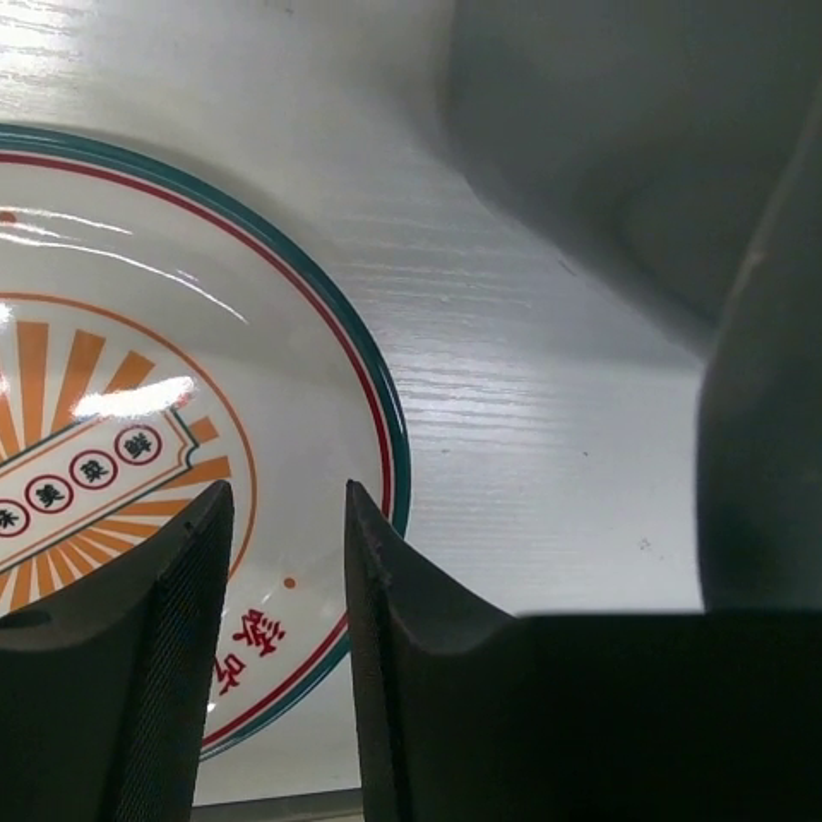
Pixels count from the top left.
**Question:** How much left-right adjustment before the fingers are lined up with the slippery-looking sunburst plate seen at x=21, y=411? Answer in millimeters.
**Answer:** Left: 69 mm

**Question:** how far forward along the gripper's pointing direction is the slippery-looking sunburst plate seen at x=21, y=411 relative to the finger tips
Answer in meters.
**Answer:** 0.03 m

